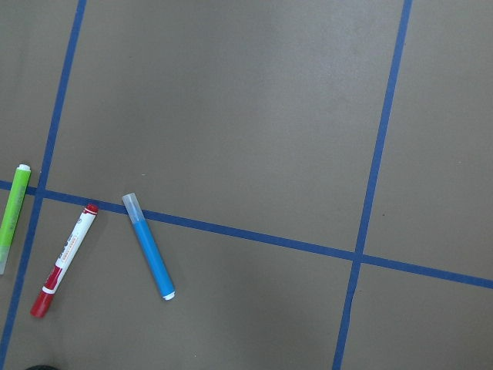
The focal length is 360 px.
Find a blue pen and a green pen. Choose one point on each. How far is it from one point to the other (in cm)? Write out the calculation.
Blue pen: at (163, 281), depth ≈ 41.7 cm
Green pen: at (23, 173), depth ≈ 42.5 cm
Gap in the image plane ≈ 21.3 cm
Depth gap = 42.5 − 41.7 = 0.8 cm
Total distance = √(gap in the image plane² + depth gap²) = √(21.3² + 0.8²) = 21.3 cm
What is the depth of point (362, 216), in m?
0.43
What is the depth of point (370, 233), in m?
0.43
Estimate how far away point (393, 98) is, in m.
0.44
